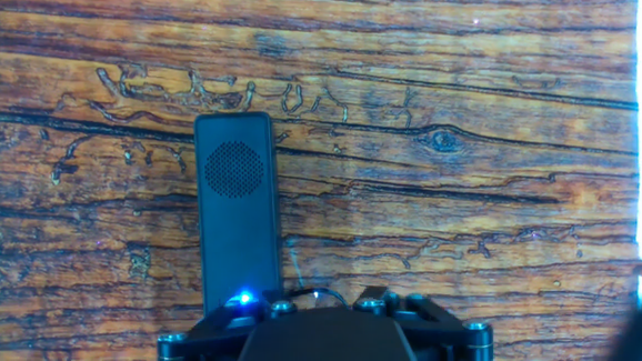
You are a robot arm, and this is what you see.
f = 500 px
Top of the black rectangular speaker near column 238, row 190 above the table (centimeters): 5.9
